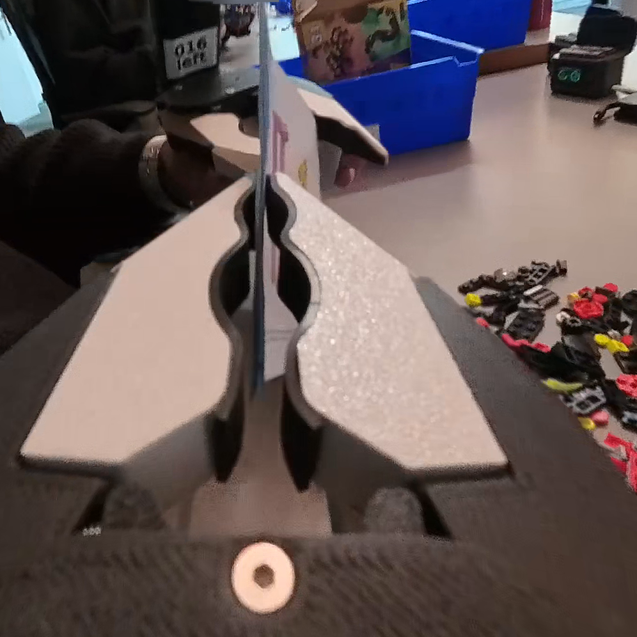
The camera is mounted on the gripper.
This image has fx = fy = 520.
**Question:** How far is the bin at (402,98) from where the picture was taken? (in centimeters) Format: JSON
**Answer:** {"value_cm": 55.4}

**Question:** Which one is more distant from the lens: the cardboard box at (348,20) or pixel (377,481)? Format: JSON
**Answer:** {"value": "cardboard box at (348,20)"}

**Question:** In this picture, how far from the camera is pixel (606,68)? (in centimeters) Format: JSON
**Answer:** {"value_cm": 62.6}

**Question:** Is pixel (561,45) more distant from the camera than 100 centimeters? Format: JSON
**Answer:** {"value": false}

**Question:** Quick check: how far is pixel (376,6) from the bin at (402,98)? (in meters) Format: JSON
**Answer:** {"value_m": 0.151}

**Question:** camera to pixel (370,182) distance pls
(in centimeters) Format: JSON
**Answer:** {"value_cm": 55.4}

